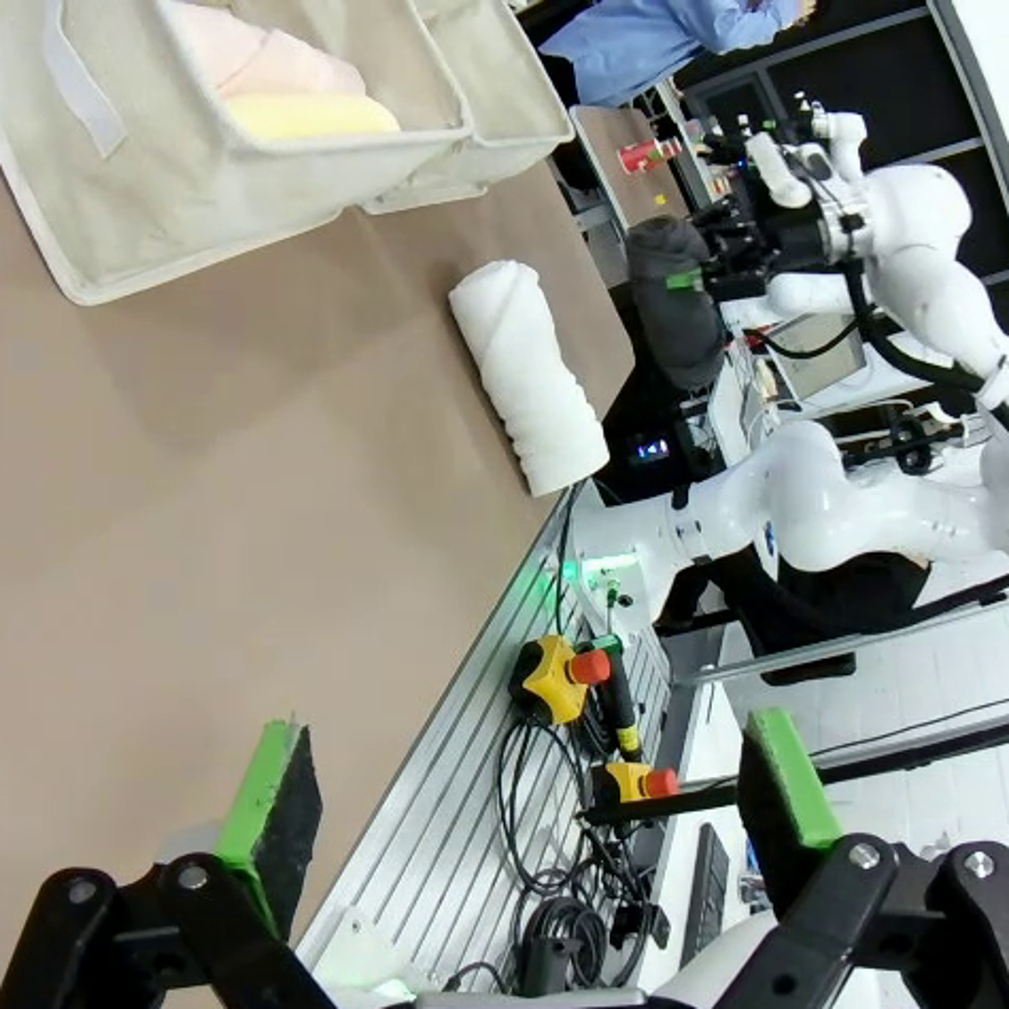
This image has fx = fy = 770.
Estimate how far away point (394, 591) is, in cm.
50.5
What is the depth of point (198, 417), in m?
0.394
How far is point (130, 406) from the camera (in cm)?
35.5
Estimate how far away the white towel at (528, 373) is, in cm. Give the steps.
Actual span ≈ 20.6 cm
Edges: (484, 268), (574, 481)
Span in pixels = √((574 − 484)² + (481 − 268)²) = 231 px
Distance = focal length × actual span / span in pixels = 770 × 20.6 / 231 = 68.7 cm
